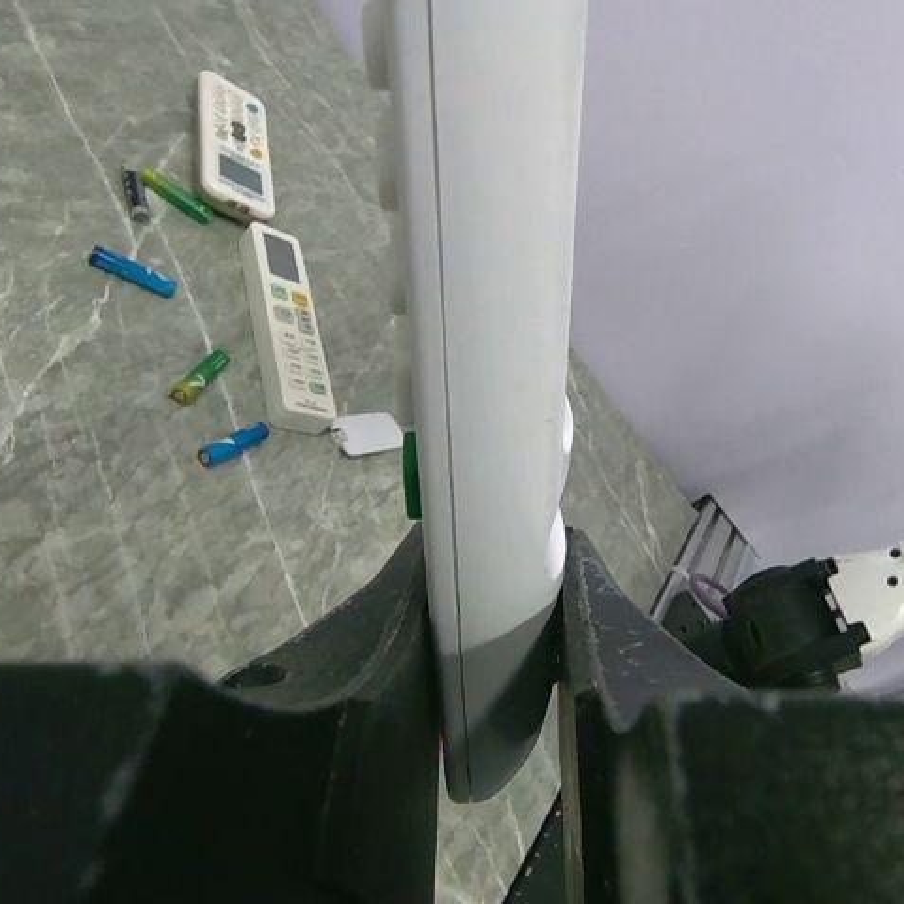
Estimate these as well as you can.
The real width of the longer remote at [285, 326] is roughly 3.8cm.
Going straight from the small remote at [234, 142] to the counter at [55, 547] covers 32.0cm.
Of the longer remote at [285, 326] and the counter, the lower depth value goes to the counter.
